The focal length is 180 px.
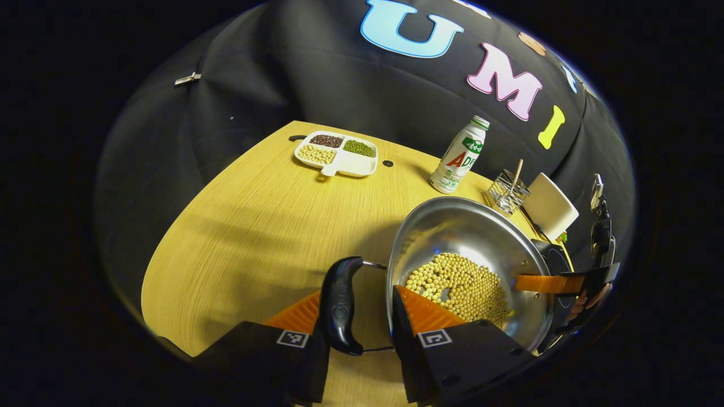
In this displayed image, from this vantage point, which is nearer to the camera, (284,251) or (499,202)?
(284,251)

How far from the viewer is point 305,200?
236mm

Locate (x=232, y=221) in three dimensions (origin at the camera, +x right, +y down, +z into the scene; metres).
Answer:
(-0.151, 0.019, 0.171)

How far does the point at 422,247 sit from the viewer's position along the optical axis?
0.207 meters

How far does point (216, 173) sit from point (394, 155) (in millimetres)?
606

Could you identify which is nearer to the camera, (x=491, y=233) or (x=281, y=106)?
(x=491, y=233)

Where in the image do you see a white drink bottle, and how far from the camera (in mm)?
[459,155], 306 mm

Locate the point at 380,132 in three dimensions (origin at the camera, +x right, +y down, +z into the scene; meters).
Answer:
(0.060, -0.278, 0.546)

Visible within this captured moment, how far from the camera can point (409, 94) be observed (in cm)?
44.8

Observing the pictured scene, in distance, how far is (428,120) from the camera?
1.665 feet

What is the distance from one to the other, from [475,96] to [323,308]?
739 mm

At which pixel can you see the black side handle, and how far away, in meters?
(339, 305), 0.089 meters

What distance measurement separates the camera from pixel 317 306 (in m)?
0.099

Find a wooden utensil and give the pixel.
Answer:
[518,170]

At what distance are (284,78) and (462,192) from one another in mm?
614

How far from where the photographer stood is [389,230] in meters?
0.244

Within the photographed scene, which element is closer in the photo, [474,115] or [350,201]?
[350,201]

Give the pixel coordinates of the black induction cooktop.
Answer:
(557, 260)

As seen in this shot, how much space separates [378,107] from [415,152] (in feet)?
0.652

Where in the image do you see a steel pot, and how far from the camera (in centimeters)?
(464, 232), 22.6 centimeters

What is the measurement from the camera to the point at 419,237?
0.200 metres

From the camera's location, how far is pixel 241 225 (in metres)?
0.174
